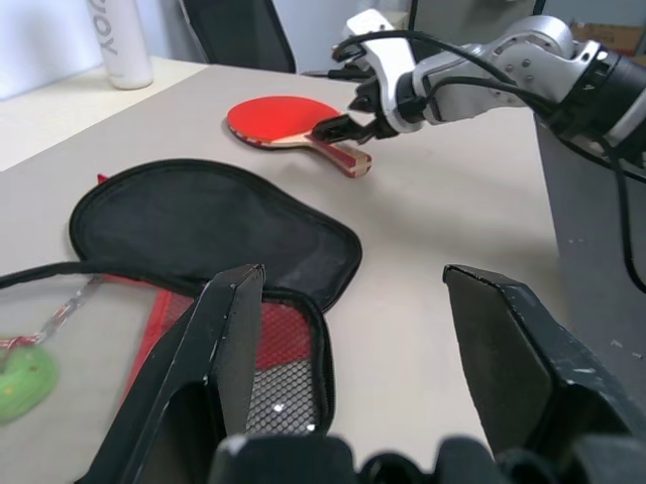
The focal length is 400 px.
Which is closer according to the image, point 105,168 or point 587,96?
point 587,96

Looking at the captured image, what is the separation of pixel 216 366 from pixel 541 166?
0.500 metres

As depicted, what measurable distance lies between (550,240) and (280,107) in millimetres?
408

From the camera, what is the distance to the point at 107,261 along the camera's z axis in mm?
312

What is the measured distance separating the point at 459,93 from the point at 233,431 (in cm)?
32.0

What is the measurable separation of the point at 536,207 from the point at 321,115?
30.7 centimetres

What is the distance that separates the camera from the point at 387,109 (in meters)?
0.359

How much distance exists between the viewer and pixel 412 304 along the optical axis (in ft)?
0.977

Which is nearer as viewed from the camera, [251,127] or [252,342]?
[252,342]

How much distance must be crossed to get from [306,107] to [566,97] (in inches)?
14.99

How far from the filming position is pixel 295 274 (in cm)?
31.2

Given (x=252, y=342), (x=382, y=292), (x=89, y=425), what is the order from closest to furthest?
(x=252, y=342), (x=89, y=425), (x=382, y=292)

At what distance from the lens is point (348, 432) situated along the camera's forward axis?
0.222m

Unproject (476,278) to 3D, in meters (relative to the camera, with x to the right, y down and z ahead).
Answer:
(0.034, 0.008, 0.086)

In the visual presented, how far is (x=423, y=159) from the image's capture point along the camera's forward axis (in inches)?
18.72

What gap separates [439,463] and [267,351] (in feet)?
0.696

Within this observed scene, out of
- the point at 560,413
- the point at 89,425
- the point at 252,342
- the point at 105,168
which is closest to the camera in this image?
the point at 560,413

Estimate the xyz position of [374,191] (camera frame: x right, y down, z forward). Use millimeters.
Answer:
(56, -56, 422)

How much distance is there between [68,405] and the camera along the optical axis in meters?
0.231

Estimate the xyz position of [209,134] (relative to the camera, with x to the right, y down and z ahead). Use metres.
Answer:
(-0.148, -0.145, 0.528)

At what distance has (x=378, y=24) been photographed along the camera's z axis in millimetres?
354

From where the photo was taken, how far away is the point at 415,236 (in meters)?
0.362

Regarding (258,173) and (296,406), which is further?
(258,173)
